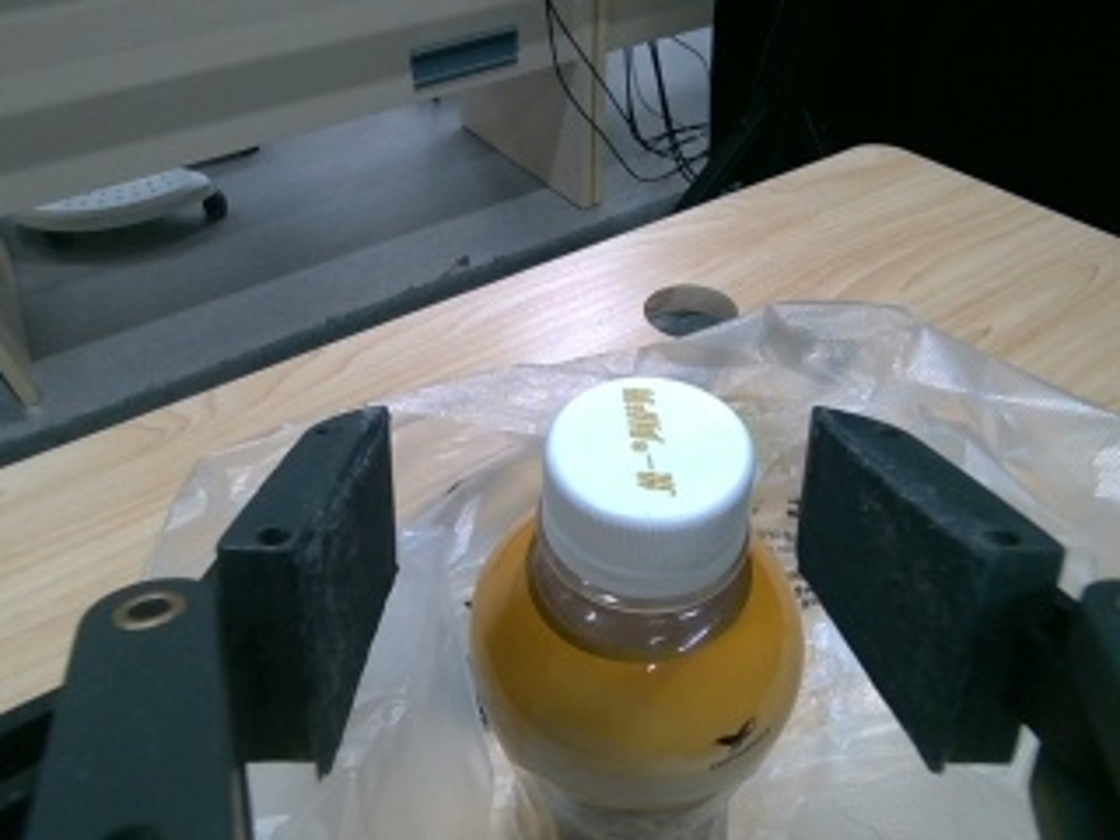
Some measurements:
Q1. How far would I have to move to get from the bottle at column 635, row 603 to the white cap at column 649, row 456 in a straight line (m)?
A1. 0.021 m

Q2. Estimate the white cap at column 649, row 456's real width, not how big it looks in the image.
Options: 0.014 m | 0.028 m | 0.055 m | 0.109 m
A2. 0.028 m

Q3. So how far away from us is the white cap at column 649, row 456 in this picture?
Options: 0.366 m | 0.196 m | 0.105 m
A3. 0.105 m

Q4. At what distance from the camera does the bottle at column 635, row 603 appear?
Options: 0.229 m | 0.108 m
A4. 0.108 m

